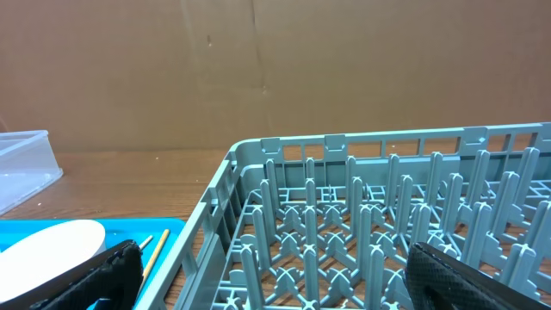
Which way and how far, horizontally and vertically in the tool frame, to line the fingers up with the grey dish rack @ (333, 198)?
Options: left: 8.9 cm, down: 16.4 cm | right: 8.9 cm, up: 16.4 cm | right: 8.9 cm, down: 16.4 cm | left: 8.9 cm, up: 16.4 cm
right: 8.9 cm, down: 16.4 cm
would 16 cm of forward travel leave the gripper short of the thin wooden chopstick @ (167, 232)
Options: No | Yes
Yes
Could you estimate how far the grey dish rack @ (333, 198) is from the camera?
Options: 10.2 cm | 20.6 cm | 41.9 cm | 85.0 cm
41.9 cm
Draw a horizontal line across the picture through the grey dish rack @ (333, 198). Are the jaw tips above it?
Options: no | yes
no
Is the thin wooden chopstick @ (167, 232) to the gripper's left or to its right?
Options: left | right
left
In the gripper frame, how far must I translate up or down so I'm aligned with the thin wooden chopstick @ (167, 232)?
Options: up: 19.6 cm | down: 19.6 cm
down: 19.6 cm
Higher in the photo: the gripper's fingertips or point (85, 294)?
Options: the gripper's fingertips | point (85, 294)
the gripper's fingertips
